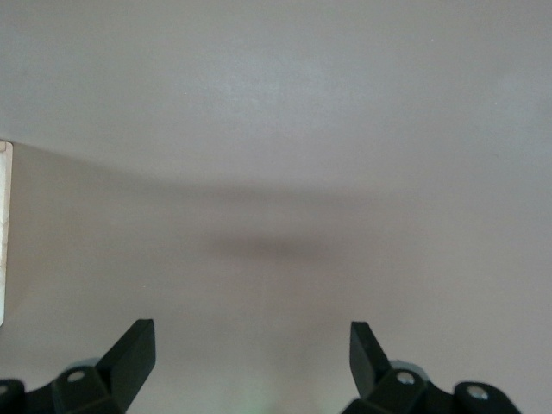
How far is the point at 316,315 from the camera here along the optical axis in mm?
612

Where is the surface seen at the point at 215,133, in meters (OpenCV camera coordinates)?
(-0.103, -0.111, 0.533)

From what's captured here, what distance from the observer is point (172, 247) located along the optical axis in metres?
0.578

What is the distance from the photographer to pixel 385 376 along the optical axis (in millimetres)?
103

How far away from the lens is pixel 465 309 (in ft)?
2.007

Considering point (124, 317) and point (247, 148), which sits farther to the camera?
point (124, 317)

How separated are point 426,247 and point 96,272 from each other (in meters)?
0.564

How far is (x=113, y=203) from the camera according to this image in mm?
556

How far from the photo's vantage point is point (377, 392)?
0.314 ft

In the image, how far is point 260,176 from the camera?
551 mm

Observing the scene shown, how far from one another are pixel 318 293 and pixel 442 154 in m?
0.309

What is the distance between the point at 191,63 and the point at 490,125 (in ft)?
1.536

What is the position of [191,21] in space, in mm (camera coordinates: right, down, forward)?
(-131, -265, 498)

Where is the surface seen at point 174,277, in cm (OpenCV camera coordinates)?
(-18.4, 12.5, 59.0)

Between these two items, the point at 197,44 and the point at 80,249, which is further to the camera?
the point at 80,249

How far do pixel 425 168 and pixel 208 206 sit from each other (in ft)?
1.170

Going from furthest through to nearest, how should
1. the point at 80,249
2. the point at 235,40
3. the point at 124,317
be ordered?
the point at 124,317 > the point at 80,249 > the point at 235,40

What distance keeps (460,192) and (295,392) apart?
1.532 feet

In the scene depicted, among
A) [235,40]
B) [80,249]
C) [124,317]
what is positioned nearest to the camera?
[235,40]

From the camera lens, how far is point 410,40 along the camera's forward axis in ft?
1.671

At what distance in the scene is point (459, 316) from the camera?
615 mm

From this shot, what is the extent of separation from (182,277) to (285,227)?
0.198 metres
